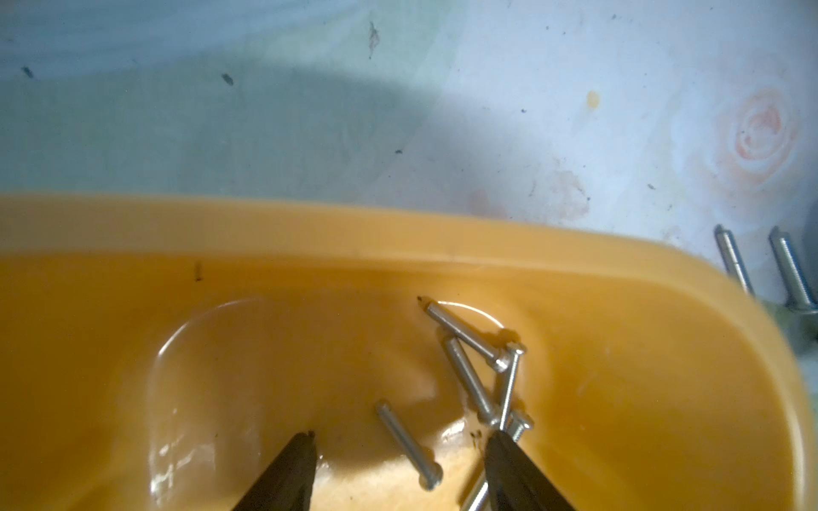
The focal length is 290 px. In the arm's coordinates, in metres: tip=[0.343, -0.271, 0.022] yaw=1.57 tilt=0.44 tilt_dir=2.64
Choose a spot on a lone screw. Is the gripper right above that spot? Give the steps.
Lone screw: at (409, 444)
Where the gripper would land: (397, 429)
Offset right in the picture: about 0.004 m
Offset up in the picture: about -0.006 m
Picture right, in the arm's axes = (cos(yaw), sin(yaw)) = (cos(1.57), sin(1.57)) = (0.001, 1.000)
Picture up, in the arm's axes = (-sin(yaw), cos(yaw)) = (-1.000, 0.001)
Move = offset right * picture right + offset up * picture up = 0.004 * (0.001, 1.000) + (-0.006) * (-1.000, 0.001) = (0.006, 0.004) m
Goal = tip + move = (0.343, -0.271) + (0.006, 0.004) = (0.349, -0.267) m
Length of the move = sqrt(0.006^2 + 0.004^2) = 0.007 m
Lined up (within 0.02 m)? 0.007 < 0.02, so yes
